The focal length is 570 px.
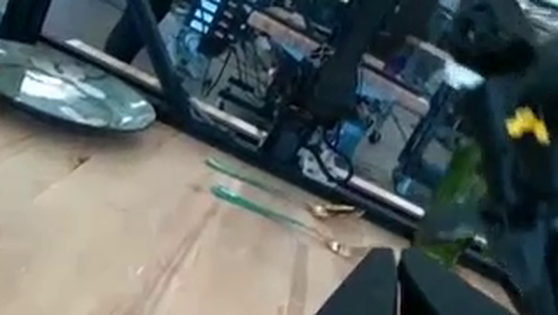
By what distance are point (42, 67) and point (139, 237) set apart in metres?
0.34

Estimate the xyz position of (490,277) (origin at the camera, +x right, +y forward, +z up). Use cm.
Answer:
(29.6, 76.1, -16.7)

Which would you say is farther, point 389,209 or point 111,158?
point 389,209

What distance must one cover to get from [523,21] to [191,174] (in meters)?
0.36

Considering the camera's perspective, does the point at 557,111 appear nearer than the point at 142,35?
Yes

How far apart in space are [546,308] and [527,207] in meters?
0.07

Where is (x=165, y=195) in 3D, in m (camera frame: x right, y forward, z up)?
(-0.104, 0.543, -0.036)

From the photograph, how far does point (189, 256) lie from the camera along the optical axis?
455 millimetres

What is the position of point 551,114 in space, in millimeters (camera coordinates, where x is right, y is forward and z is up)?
(210, 418, 33)

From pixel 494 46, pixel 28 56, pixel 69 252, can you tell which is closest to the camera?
pixel 69 252

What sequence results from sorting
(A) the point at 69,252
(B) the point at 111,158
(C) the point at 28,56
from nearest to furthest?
(A) the point at 69,252
(B) the point at 111,158
(C) the point at 28,56

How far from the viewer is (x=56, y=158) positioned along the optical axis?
1.687ft

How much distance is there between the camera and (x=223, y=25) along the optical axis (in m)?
2.94

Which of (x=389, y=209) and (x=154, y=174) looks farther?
(x=389, y=209)

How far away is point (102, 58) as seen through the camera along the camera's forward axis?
828 mm

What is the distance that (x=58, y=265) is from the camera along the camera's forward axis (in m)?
0.38

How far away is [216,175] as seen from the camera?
2.110 ft

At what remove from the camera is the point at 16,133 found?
0.52 meters

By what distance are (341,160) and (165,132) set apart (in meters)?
0.24

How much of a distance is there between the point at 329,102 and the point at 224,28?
7.566 ft

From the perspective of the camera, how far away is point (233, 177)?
663 mm

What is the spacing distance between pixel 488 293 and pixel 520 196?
0.34m

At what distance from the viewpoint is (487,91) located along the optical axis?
456 mm
